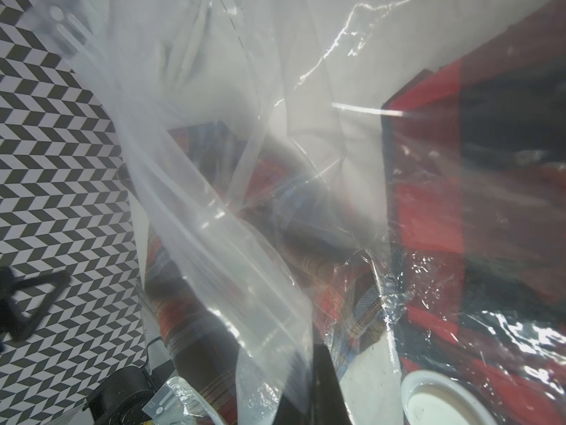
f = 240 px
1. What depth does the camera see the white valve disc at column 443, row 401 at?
13.4 centimeters
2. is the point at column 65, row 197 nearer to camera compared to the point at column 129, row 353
yep
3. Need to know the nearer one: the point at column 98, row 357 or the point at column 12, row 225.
the point at column 12, row 225
